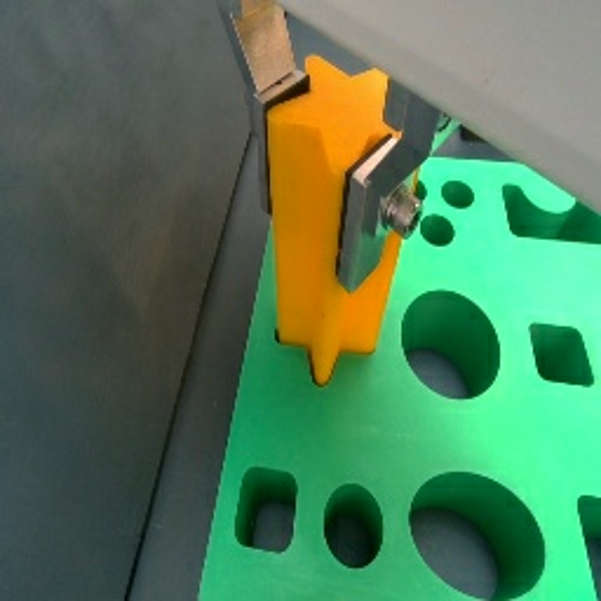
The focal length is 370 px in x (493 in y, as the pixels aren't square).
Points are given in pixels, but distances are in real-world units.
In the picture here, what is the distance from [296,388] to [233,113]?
242mm

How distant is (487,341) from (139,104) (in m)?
0.270

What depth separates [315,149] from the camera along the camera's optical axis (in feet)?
0.400

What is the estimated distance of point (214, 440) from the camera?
0.772 ft

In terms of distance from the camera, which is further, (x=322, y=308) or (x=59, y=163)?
(x=59, y=163)

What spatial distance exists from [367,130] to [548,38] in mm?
67

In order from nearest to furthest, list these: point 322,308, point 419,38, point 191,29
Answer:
1. point 419,38
2. point 322,308
3. point 191,29

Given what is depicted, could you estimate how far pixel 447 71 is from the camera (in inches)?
2.75

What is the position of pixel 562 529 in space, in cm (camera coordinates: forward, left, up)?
(15.8, -11.6, -7.4)

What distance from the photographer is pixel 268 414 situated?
189 millimetres

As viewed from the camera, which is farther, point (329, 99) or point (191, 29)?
point (191, 29)

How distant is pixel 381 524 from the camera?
0.166 meters

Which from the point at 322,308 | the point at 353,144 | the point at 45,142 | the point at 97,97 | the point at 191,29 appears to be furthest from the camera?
the point at 191,29

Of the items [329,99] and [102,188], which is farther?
[102,188]

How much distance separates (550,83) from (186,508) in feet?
0.734

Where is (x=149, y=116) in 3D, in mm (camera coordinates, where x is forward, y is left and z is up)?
(280, 111, 108)

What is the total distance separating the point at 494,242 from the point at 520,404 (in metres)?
0.084

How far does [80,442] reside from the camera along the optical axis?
19.5 centimetres

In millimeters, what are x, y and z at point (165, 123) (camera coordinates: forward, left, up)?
(290, 101, 107)

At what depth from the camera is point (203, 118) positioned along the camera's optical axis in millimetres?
323

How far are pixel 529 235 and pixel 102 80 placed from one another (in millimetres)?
313

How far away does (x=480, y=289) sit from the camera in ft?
0.708

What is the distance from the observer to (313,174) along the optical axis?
0.415ft
